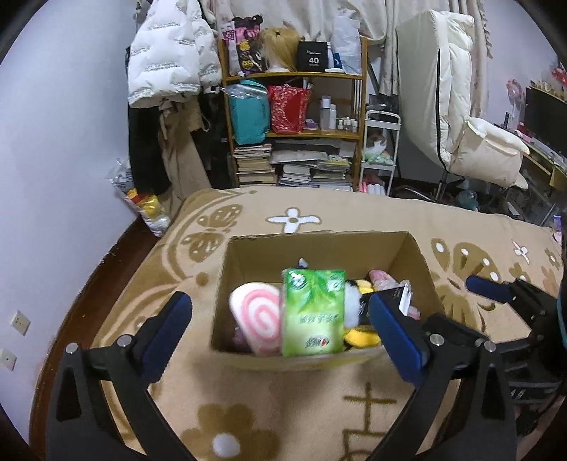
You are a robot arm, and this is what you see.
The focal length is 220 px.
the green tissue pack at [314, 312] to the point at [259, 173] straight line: 107.1cm
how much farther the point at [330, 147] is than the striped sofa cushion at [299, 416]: Striped sofa cushion not visible
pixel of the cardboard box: [415, 255]
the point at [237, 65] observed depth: 80.2cm
